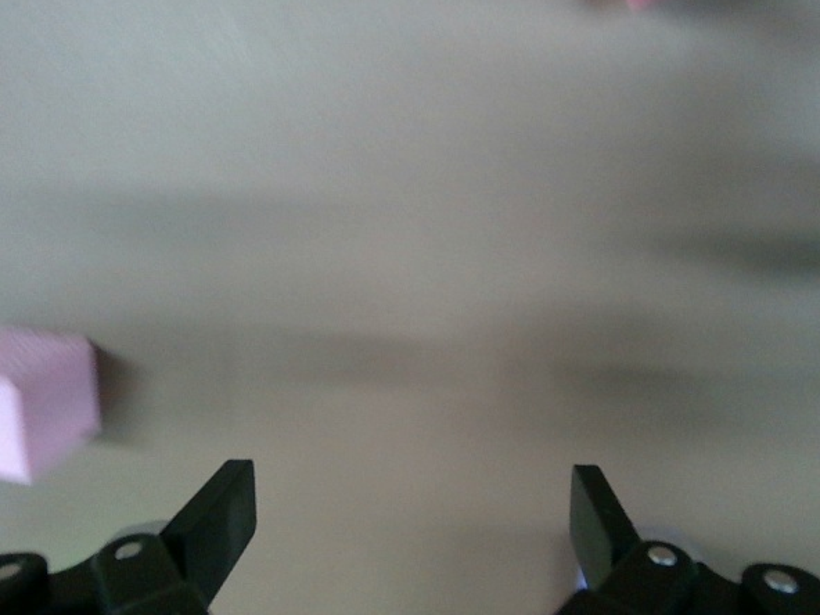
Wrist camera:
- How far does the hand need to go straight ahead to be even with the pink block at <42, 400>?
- I'd say 5.5 in.
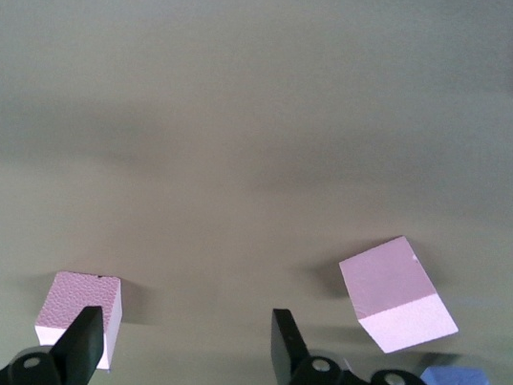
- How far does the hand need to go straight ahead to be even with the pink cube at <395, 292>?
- I'd say 4.6 in.
